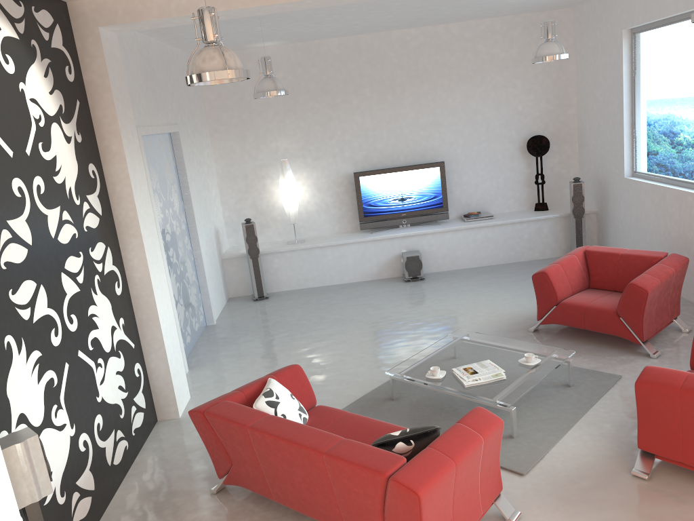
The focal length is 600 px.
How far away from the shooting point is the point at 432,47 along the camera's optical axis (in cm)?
874

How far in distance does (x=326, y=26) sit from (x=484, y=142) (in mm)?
3074

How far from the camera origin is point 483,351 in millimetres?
5226

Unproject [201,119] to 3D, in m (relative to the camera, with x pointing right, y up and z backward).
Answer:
(-2.08, 2.02, -8.59)

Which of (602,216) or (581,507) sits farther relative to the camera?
(602,216)

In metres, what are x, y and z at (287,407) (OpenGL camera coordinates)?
(-0.40, -0.98, -4.01)

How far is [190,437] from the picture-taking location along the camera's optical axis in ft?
16.4

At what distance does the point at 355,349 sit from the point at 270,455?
2.97 meters

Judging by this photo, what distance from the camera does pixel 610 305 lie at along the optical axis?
5.64 meters

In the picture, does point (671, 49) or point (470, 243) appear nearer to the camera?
point (671, 49)

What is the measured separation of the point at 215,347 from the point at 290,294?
6.38 ft

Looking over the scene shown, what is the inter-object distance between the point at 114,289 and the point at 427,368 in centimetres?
262

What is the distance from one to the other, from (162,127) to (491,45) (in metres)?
4.94

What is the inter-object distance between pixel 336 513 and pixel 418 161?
6.58 metres

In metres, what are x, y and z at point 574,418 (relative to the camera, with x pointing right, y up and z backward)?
(1.72, -1.19, -4.54)

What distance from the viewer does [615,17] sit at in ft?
24.4

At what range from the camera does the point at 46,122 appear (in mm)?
3987

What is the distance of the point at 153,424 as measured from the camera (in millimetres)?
5244

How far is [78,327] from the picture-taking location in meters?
4.08

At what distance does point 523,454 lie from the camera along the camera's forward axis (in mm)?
4152

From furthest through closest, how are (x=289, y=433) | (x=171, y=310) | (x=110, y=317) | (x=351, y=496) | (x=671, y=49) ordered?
(x=671, y=49) → (x=171, y=310) → (x=110, y=317) → (x=289, y=433) → (x=351, y=496)

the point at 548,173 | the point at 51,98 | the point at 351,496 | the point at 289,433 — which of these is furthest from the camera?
the point at 548,173

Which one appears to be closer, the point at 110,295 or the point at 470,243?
the point at 110,295
